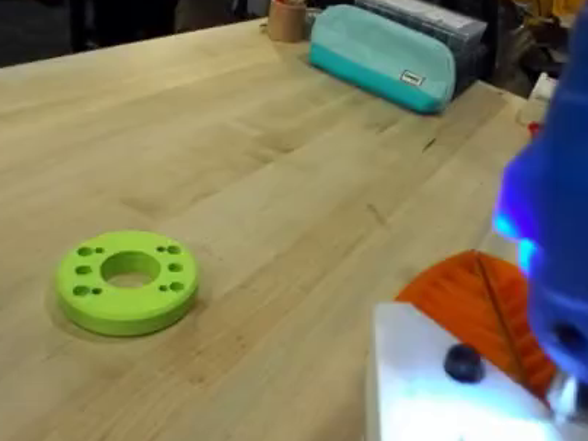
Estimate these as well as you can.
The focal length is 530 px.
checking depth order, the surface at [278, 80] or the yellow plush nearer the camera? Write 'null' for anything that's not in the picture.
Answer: null
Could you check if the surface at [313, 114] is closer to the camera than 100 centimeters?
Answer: yes
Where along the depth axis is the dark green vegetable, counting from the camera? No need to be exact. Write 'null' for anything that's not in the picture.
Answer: null
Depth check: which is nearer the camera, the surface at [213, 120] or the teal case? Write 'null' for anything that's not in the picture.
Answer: the surface at [213, 120]
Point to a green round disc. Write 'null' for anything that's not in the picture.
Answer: [125, 278]
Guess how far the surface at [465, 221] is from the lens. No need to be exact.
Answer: 50 centimeters
